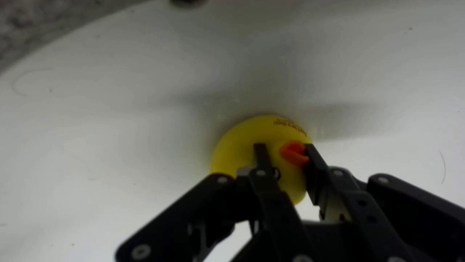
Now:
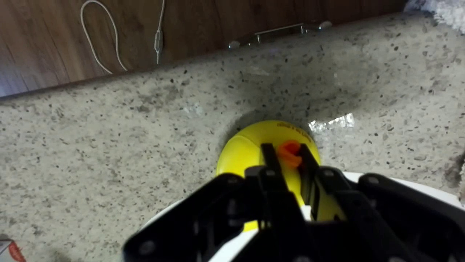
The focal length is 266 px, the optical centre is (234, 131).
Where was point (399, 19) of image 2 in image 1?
out of view
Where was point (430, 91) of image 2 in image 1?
out of view
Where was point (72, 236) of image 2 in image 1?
out of view
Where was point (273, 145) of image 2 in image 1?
moved
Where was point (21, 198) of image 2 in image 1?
out of view
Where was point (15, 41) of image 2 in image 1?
out of view
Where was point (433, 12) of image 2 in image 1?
out of view
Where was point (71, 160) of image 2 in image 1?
out of view
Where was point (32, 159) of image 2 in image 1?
out of view
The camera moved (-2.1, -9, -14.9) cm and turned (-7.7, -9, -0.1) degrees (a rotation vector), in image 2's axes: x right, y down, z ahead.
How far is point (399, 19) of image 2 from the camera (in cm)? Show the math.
In image 1: out of view, so can't triangulate
Depth by eye ≈ 17.0 cm
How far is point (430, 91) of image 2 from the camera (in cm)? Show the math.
In image 1: out of view, so can't triangulate
Depth by eye ≈ 17.9 cm
